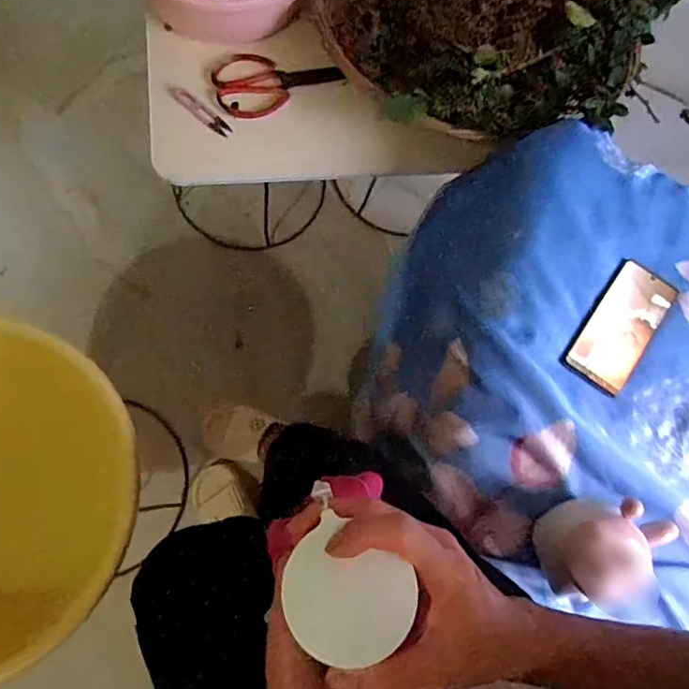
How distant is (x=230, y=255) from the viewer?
1.245m

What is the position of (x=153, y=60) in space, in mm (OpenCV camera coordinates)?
(-287, -425, 818)

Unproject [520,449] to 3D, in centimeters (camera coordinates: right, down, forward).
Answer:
(19.3, 11.6, 61.8)

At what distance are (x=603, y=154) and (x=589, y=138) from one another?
2.8 cm

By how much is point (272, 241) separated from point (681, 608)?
0.968m

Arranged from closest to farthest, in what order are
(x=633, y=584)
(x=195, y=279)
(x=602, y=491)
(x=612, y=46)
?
(x=633, y=584) < (x=602, y=491) < (x=612, y=46) < (x=195, y=279)

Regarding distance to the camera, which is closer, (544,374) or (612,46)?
(544,374)

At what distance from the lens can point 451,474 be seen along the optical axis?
62.0 centimetres

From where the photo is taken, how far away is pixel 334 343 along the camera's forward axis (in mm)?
1228

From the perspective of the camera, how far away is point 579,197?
2.234ft

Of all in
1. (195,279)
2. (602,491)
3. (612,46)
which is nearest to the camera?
(602,491)

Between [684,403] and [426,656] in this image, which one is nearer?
[426,656]

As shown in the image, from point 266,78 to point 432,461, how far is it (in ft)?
1.953

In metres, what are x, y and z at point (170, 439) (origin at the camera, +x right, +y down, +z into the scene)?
(-0.355, 0.194, 1.129)

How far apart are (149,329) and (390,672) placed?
1000 millimetres

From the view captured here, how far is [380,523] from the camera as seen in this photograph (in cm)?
30.9

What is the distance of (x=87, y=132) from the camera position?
1.307m

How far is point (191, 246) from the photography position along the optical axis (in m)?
1.240

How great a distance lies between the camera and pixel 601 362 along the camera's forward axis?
643 mm

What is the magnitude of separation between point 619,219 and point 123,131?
1123 mm

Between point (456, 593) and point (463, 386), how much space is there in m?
0.354

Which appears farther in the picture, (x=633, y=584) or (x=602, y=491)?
(x=602, y=491)

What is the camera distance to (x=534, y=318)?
651 mm
